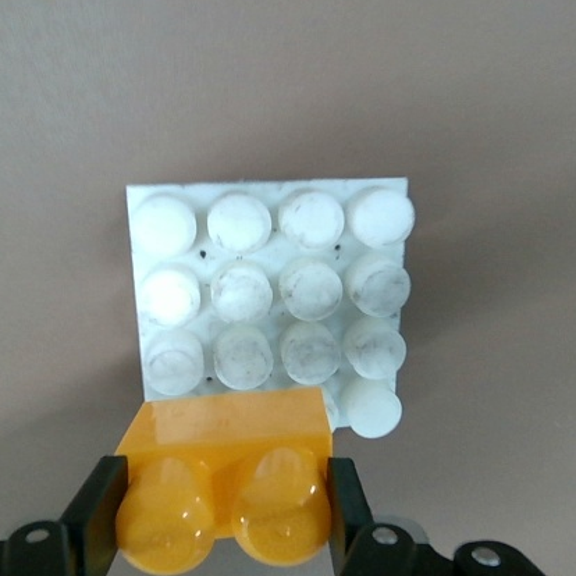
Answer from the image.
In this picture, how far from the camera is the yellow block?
148 mm.
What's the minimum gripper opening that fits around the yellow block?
52 mm.
